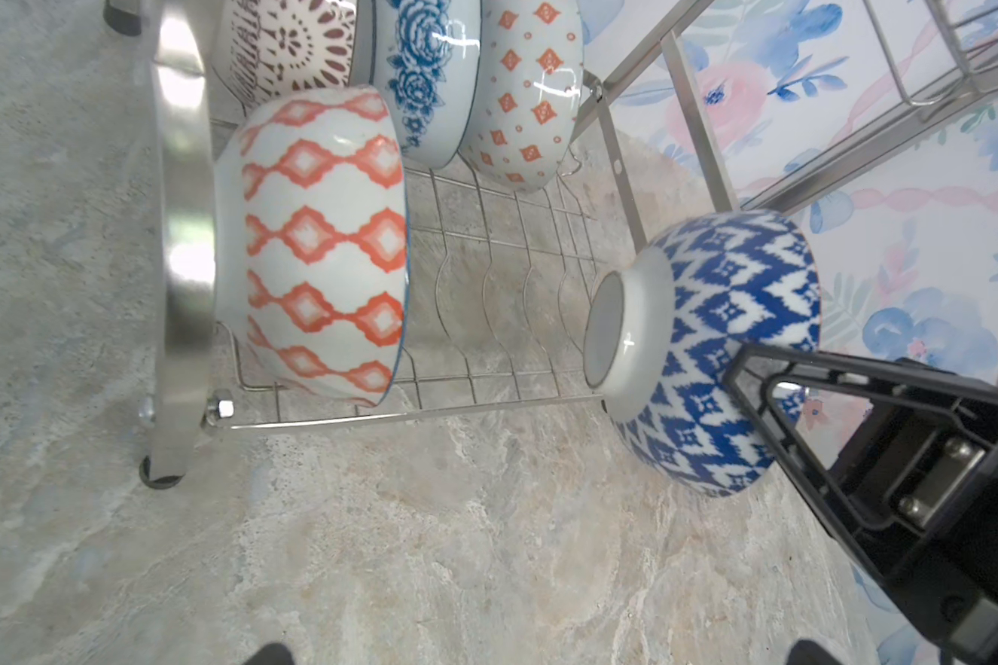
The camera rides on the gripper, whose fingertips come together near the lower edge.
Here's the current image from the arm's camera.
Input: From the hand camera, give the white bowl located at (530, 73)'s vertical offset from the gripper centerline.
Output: Just 10.0 cm up.
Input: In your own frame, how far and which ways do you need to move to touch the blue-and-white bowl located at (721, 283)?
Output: Move 6.2 cm right, 3.5 cm up and 10.9 cm forward.
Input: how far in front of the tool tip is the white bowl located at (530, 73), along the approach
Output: 24.0 cm more.
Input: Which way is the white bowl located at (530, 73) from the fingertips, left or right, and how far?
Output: Estimate: 0.6 cm left.
